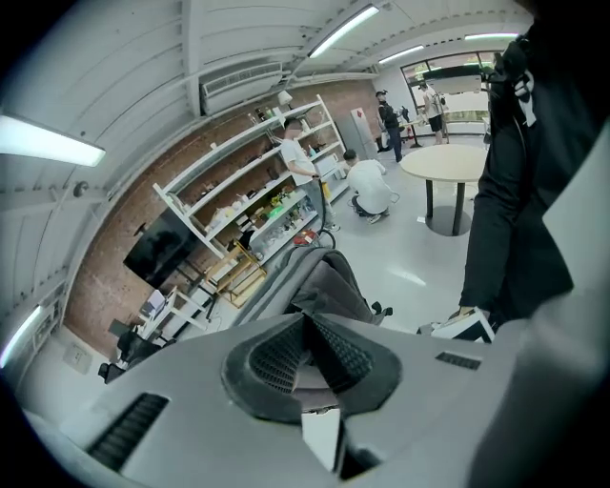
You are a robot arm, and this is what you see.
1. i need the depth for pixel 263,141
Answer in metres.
2.39 meters.
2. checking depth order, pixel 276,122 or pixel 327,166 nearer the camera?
Pixel 276,122.
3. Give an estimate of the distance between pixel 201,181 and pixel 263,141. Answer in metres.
1.37 meters.
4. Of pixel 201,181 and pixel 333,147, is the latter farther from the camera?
Yep.
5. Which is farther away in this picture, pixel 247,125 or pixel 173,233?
Pixel 247,125.
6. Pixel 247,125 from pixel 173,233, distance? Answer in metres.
2.27 meters.
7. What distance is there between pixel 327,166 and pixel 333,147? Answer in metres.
0.42 meters.
